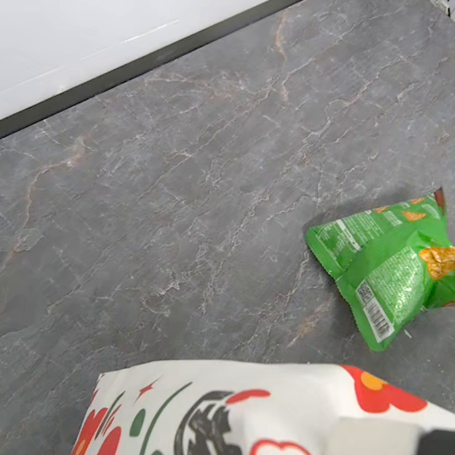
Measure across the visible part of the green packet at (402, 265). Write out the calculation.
Real size ≈ 10.0 cm
Opposite edges: (340, 291), (453, 245)
Size in pixels = √((453 - 340)² + (291 - 245)²) = 122 px
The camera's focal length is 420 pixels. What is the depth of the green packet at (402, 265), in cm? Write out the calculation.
Depth = focal length × real size / size in pixels = 420 × 10.0 / 122 = 34.4 cm
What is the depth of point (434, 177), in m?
0.457
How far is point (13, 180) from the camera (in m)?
0.406
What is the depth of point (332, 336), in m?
0.378
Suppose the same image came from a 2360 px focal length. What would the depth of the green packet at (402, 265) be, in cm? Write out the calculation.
Depth = focal length × real size / size in pixels = 2360 × 10.0 / 122 = 193.4 cm
